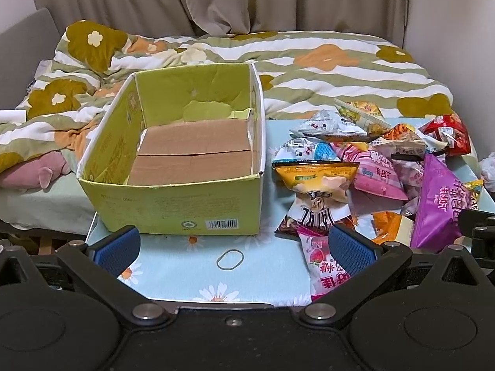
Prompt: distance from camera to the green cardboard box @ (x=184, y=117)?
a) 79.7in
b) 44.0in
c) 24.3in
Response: c)

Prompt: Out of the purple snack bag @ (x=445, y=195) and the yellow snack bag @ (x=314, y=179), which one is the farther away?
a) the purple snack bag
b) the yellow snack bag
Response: b)

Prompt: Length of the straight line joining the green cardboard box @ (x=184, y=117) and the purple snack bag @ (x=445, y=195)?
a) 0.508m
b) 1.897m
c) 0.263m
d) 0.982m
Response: a)

